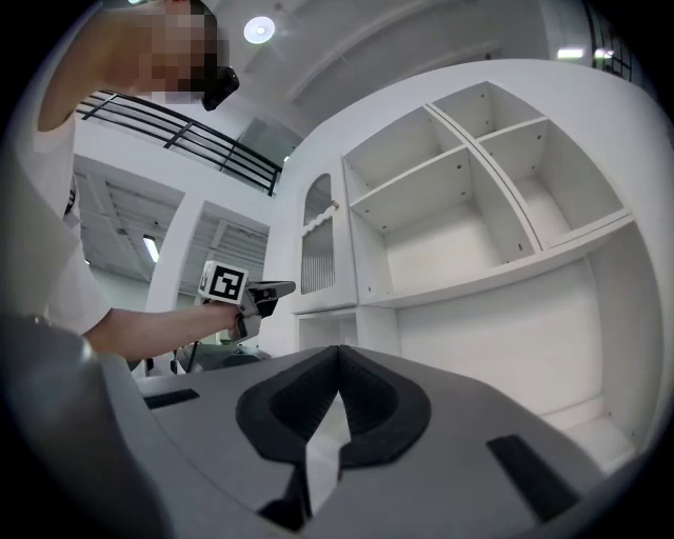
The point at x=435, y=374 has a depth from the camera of 6.5 cm.
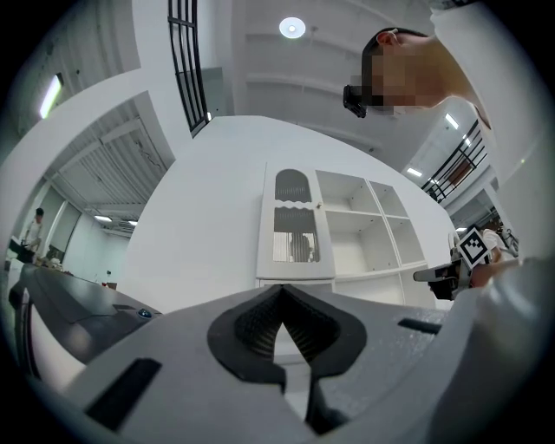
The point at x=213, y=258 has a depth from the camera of 68.0 cm.
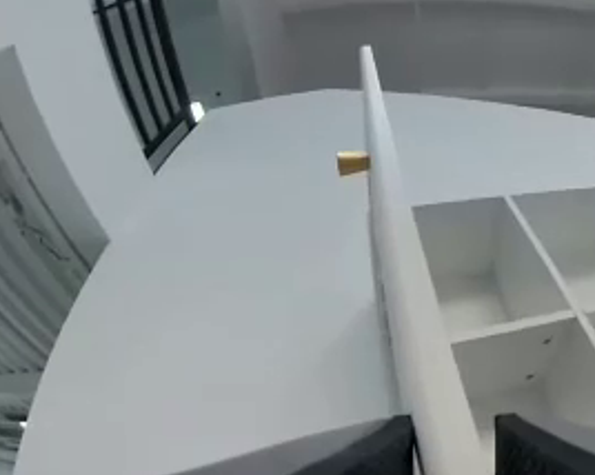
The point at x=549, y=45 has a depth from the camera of 360.2 cm.
